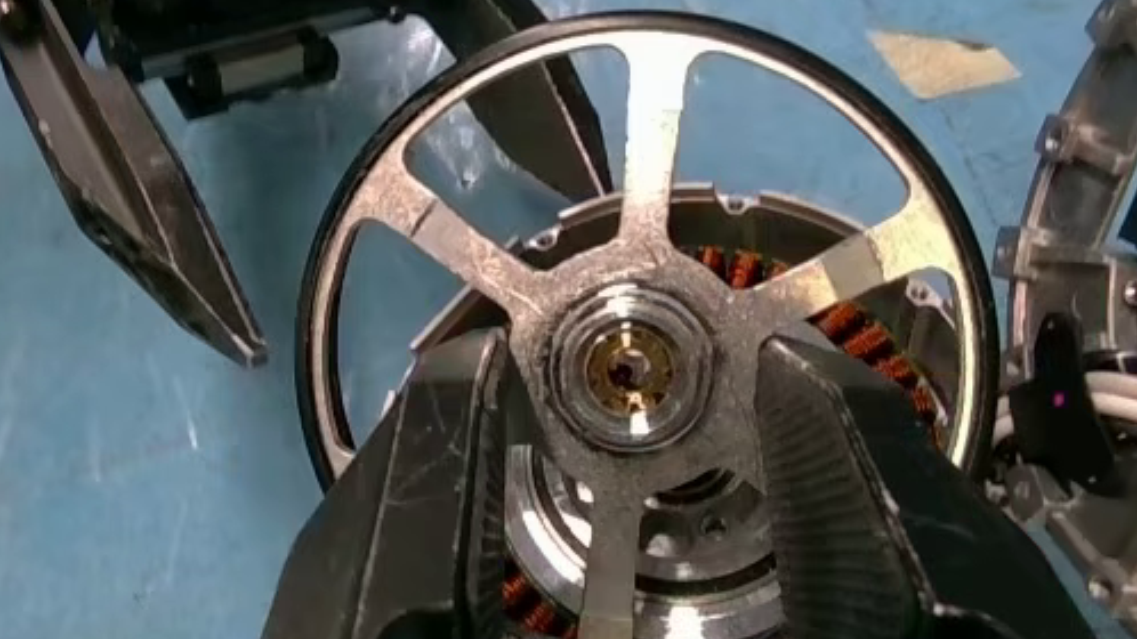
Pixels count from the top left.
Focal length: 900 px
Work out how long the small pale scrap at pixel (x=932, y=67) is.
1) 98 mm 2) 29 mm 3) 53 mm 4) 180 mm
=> 2) 29 mm
